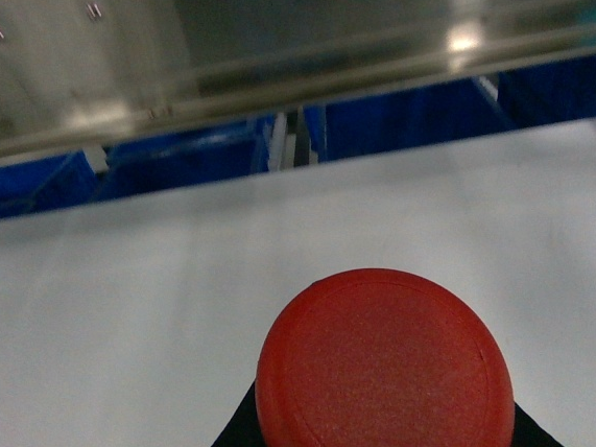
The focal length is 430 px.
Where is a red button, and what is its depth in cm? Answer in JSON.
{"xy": [382, 377], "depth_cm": 6.4}
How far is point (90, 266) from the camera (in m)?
0.310
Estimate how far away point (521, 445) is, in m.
0.066
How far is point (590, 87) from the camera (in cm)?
57.2
